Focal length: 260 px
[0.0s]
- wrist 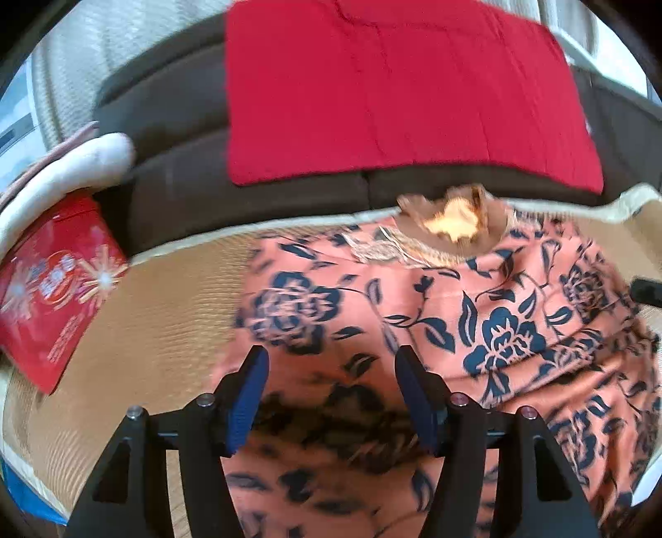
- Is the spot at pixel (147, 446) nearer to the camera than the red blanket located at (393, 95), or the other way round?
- The spot at pixel (147, 446).
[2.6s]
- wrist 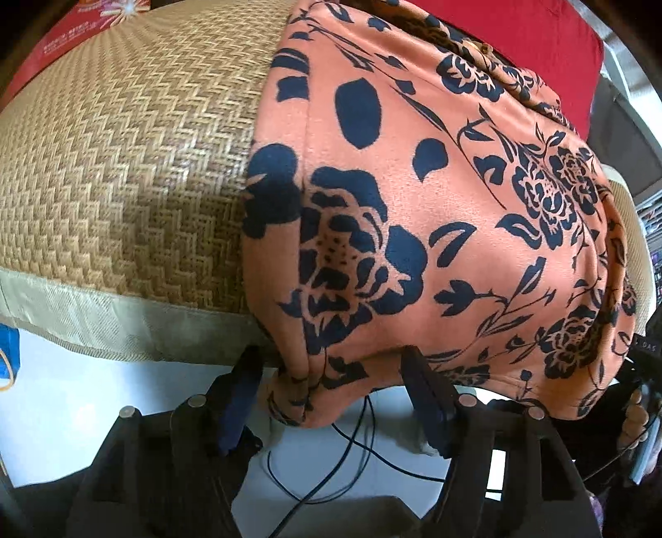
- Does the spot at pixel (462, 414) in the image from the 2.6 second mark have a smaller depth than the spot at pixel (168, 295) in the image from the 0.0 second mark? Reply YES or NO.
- YES.
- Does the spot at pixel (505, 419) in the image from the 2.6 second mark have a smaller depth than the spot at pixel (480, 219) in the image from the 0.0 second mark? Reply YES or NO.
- YES.
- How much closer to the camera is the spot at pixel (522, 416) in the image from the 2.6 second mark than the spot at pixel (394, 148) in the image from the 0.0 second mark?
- 29 cm.
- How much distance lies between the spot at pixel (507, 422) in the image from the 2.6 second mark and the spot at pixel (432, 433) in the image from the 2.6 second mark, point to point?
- 3 cm.
